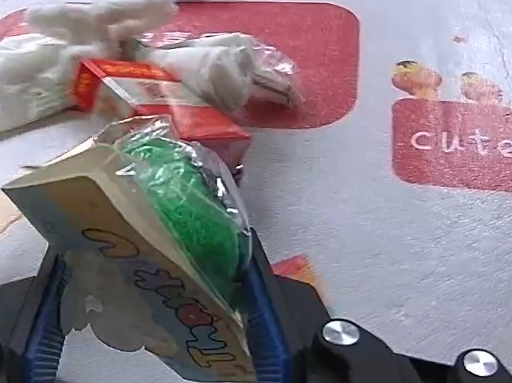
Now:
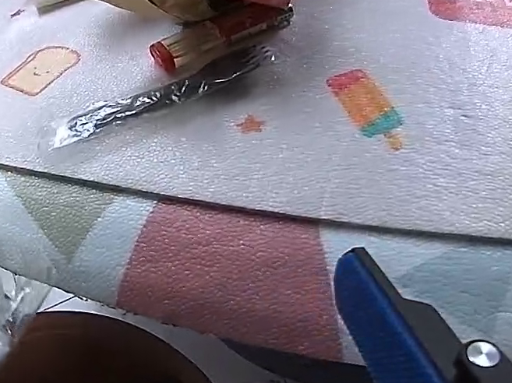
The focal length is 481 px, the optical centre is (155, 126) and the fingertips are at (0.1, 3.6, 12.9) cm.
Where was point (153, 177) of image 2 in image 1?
[83, 369]
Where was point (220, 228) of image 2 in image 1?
out of view
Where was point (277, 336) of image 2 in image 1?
out of view
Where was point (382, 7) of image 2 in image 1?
[341, 163]
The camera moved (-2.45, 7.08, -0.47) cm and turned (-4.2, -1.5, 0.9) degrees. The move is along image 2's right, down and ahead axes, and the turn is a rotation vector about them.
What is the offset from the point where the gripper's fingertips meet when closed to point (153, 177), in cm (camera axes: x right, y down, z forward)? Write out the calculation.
Same point in image 1: (83, 369)
Lens distortion: too large to triangulate
Depth by eye ≈ 20.1 cm
Right of the camera = (x - centre x) * depth / focal length = (153 - 155) * 20.1 / 481 = -0.1 cm
Down from the camera = (y - centre y) * depth / focal length = (177 - 126) * 20.1 / 481 = 2.1 cm
Offset = (right, down, depth) - fingertips = (-0.1, 2.1, 20.1) - (0.1, 3.6, 12.9) = (-0.2, -1.5, 7.2) cm
Between the fingers? no
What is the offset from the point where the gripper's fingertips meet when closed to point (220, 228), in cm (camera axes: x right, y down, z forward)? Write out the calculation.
Same point in image 1: out of view, so can't triangulate
Depth by eye ≈ 17.8 cm
Right of the camera = (x - centre x) * depth / focal length = (220 - 155) * 17.8 / 481 = 2.4 cm
Down from the camera = (y - centre y) * depth / focal length = (228 - 126) * 17.8 / 481 = 3.8 cm
Offset = (right, down, depth) - fingertips = (2.4, 3.8, 17.8) - (0.1, 3.6, 12.9) = (2.3, 0.2, 4.9) cm
Between the fingers? no
